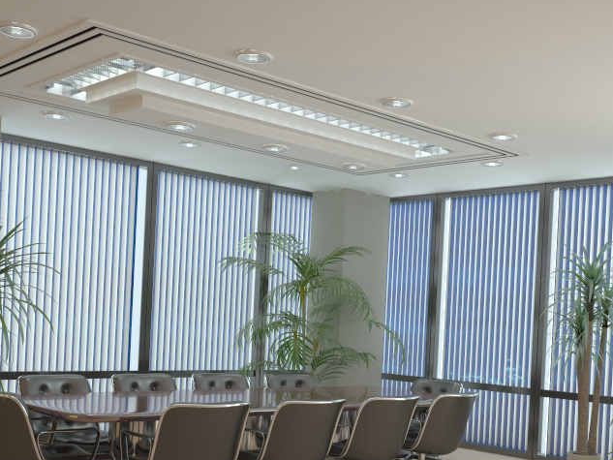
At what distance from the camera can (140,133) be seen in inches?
315

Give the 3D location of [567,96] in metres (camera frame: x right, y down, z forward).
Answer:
(1.80, -0.92, 5.97)

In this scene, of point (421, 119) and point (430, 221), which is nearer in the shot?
point (421, 119)

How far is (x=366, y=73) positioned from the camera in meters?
5.71

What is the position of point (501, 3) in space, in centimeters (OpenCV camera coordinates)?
(98, -113, 440)

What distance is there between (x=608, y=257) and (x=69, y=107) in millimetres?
5517

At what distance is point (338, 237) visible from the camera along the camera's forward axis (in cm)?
1049

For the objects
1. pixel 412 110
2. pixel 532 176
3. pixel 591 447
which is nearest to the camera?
pixel 412 110

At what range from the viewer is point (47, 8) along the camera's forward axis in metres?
4.88

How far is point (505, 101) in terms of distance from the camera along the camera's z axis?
6.19 m

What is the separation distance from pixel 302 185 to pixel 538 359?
3490 millimetres

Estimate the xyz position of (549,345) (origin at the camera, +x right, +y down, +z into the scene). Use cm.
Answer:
(268, 126, 923)

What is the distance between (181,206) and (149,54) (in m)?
4.30

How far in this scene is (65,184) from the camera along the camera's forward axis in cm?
891

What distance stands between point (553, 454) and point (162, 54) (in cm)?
614

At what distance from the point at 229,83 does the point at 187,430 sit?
244cm

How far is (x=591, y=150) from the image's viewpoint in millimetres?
7630

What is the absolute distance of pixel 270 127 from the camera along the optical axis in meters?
6.99

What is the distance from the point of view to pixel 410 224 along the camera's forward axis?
1089 centimetres

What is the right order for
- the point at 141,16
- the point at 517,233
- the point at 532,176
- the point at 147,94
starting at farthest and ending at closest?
the point at 517,233
the point at 532,176
the point at 147,94
the point at 141,16

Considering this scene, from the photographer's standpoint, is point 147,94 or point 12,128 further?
point 12,128

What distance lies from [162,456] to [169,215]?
15.5 ft

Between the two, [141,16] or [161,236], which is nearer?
[141,16]
